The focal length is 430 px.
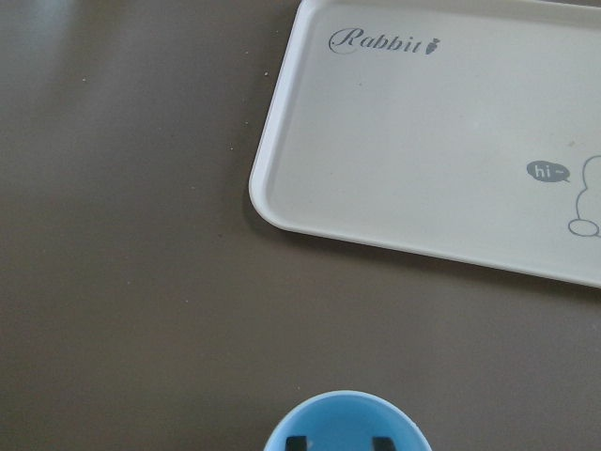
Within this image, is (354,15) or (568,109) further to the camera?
(354,15)

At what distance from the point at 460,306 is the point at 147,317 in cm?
20.6

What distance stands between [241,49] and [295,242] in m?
0.18

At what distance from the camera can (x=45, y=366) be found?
28.7 cm

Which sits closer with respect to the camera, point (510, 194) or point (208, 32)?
point (510, 194)

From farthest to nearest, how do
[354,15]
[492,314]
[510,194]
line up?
[354,15] → [510,194] → [492,314]

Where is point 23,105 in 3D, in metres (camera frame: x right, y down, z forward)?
(-0.233, -0.099, 0.363)

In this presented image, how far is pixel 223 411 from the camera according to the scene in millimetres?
269

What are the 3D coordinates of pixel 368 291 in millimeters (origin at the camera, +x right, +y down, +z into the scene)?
(44, 45, 286)

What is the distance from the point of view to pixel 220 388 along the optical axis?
0.27 m

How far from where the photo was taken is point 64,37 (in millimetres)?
384

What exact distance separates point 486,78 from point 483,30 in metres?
0.05

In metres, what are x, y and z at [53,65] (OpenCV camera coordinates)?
(-0.215, -0.137, 0.374)

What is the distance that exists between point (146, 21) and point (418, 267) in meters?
0.31

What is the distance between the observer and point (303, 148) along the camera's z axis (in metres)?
0.33

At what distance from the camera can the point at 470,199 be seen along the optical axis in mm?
301

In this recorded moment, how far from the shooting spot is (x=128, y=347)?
28.7 cm

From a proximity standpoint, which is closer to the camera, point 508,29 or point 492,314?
point 492,314

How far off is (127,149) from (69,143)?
0.05 meters

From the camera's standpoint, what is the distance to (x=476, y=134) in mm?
317

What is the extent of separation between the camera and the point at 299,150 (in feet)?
1.07

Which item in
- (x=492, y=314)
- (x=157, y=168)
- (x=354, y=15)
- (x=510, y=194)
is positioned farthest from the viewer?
(x=354, y=15)

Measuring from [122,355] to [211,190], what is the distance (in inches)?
5.03
